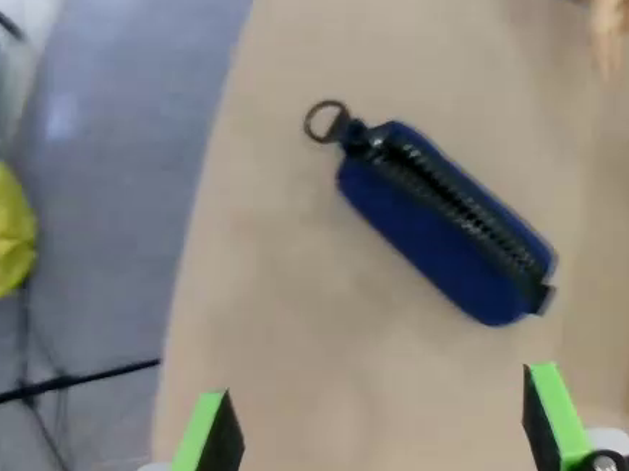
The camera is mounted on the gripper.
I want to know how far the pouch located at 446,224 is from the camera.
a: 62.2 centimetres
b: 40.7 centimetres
b: 40.7 centimetres

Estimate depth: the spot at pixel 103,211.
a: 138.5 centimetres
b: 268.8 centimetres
a: 138.5 centimetres

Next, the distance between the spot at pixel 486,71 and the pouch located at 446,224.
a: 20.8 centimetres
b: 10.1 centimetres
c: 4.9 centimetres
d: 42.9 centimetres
a: 20.8 centimetres

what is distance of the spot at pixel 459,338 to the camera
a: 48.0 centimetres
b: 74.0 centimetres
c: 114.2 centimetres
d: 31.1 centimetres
a: 48.0 centimetres

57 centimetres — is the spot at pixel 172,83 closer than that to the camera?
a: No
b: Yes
a: No

